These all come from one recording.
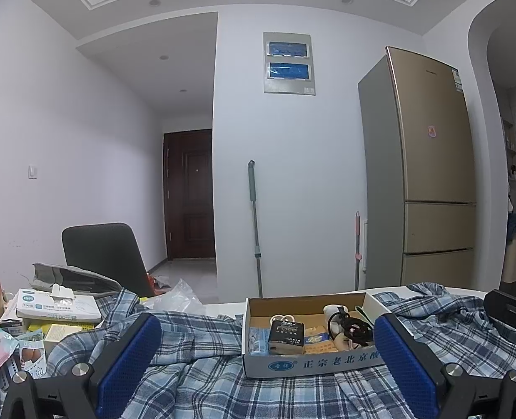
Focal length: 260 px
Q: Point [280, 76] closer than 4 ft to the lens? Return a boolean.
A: False
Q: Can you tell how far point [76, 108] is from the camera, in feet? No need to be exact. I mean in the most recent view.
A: It's roughly 6 ft from the lens.
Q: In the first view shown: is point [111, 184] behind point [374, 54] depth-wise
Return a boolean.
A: True
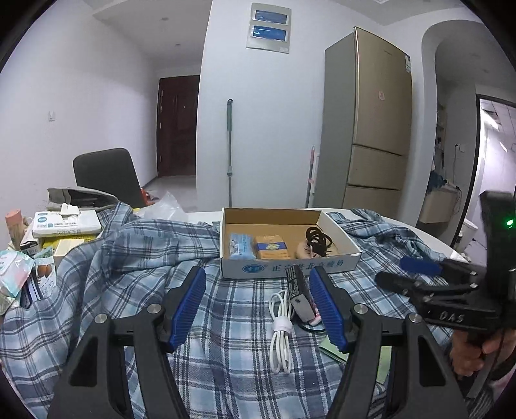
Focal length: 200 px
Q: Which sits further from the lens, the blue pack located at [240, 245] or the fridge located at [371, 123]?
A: the fridge
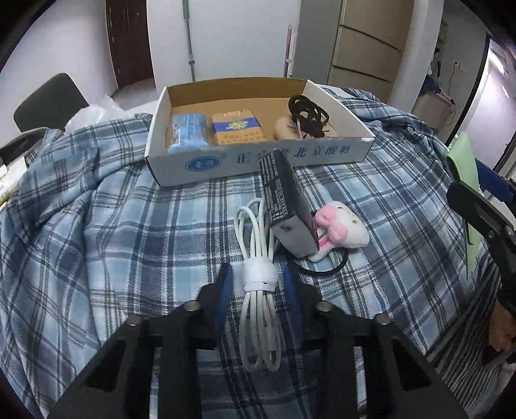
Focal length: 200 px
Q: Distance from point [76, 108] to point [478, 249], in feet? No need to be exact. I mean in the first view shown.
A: It's about 11 ft.
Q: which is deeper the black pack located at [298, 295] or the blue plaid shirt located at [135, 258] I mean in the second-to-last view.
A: The blue plaid shirt is further.
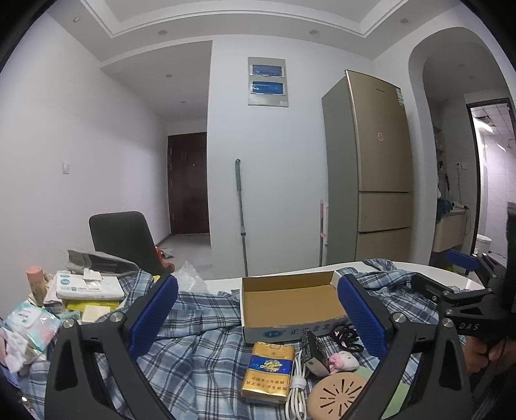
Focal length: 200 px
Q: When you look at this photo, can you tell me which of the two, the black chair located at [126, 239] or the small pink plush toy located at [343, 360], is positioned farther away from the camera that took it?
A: The black chair is more distant.
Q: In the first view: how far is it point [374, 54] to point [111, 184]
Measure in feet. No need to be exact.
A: roughly 9 ft
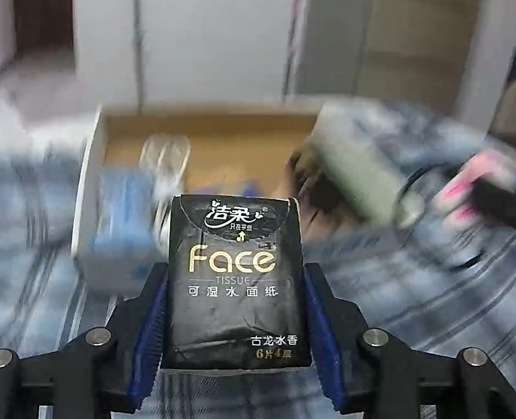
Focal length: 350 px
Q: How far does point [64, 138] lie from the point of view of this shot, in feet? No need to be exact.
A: 1 ft from the camera.
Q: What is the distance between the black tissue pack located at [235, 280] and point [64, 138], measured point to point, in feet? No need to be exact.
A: 1 ft
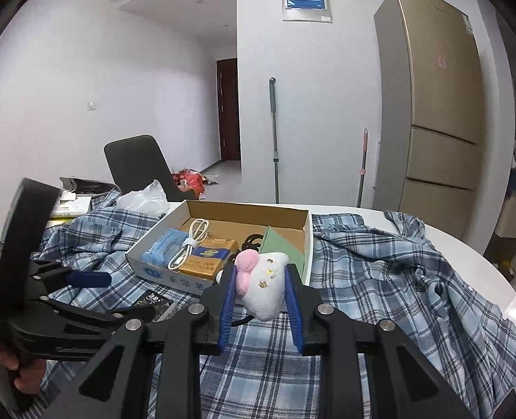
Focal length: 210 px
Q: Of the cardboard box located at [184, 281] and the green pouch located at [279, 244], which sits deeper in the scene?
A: It would be the green pouch.
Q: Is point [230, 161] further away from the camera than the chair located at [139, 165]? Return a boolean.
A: True
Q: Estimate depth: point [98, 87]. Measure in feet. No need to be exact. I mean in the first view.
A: 7 ft or so.
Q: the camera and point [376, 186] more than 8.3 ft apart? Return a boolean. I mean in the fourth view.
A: False
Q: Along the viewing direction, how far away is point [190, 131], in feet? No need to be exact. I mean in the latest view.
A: 10 ft or so.
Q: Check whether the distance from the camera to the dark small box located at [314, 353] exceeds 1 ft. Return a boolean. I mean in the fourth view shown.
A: False
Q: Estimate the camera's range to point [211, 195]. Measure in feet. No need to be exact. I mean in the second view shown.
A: Its depth is about 5 ft.
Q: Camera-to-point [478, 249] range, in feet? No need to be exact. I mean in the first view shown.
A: 4 ft, roughly.
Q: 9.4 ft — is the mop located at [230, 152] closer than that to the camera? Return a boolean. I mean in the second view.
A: True
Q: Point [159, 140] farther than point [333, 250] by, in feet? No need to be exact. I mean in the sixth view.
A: It's 6 ft farther away.
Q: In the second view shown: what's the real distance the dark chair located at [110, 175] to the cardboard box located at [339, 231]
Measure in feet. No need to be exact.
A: Approximately 3 ft.
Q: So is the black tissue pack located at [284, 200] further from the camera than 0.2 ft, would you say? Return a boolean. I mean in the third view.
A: True
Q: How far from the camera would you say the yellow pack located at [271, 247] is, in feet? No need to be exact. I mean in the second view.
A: Looks like 1 ft.
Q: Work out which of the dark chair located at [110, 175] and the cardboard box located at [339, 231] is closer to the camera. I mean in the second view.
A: The cardboard box is nearer.
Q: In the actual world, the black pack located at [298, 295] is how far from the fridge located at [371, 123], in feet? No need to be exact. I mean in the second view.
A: Around 4 ft.
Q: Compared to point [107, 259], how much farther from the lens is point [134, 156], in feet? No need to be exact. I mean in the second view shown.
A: Around 8 ft deeper.
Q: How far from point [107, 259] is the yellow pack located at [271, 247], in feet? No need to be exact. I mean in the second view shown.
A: Estimated: 1 ft.
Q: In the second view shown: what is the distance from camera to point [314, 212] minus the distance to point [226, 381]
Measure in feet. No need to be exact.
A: About 1 ft further away.
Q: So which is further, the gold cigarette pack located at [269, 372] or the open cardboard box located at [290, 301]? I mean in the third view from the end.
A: The open cardboard box.
